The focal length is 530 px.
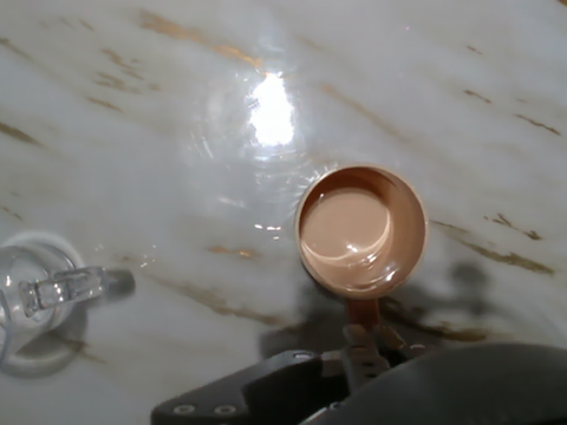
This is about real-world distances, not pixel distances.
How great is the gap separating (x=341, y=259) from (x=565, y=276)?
0.587 feet

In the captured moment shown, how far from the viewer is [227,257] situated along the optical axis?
430 millimetres

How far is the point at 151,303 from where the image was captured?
0.431 metres

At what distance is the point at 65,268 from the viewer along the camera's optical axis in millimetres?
425

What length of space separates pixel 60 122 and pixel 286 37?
191mm

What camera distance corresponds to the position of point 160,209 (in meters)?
0.428

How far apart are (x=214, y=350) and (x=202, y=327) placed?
0.068 feet

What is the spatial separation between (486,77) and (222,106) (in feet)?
0.685

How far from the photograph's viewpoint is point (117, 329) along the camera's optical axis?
432 mm

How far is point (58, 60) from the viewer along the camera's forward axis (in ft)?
1.391

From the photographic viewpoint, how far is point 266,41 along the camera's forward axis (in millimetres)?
423

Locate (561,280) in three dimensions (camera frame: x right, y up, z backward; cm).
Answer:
(22.2, -5.4, -43.0)

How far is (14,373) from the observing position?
1.421 feet

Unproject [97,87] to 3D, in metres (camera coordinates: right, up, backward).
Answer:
(-0.148, 0.099, -0.425)

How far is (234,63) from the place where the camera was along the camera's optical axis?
424 millimetres

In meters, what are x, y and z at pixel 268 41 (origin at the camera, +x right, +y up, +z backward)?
(-0.012, 0.135, -0.423)

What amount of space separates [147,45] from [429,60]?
0.223m

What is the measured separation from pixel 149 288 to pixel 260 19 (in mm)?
232
